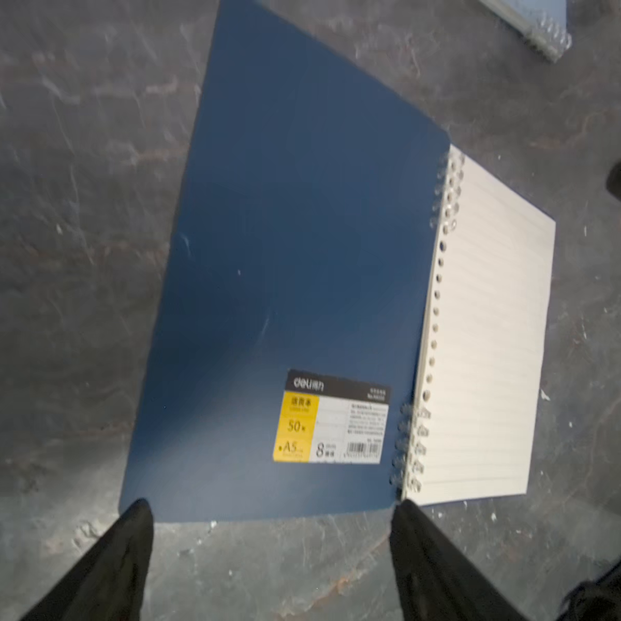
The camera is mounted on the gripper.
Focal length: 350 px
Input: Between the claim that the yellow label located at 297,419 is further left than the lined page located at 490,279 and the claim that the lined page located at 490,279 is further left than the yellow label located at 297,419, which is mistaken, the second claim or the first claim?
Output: the second claim
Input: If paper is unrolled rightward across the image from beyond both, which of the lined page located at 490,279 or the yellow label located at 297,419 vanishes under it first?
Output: the yellow label
